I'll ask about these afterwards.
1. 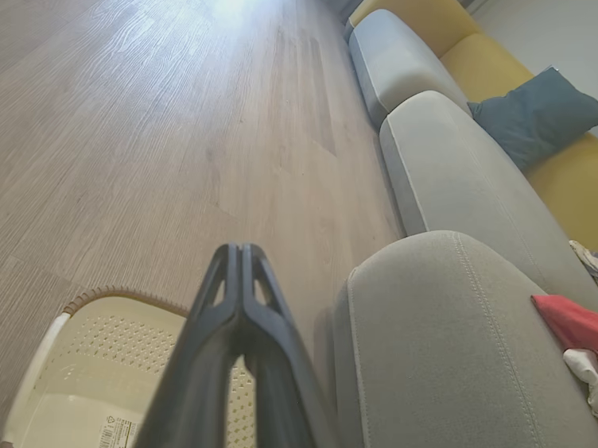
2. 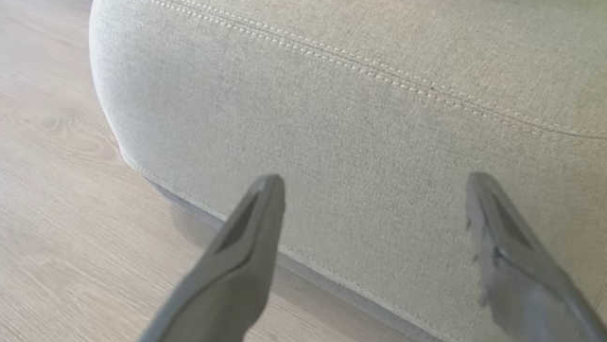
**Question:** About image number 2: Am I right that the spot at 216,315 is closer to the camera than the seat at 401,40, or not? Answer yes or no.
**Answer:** Yes.

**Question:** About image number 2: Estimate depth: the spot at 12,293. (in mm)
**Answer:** 613 millimetres.

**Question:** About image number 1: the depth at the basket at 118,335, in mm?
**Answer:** 437 millimetres.

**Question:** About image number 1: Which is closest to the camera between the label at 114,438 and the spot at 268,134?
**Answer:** The label at 114,438.

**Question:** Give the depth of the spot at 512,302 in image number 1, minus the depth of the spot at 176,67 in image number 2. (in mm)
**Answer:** 186 millimetres.

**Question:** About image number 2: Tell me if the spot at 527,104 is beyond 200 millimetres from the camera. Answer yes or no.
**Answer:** Yes.

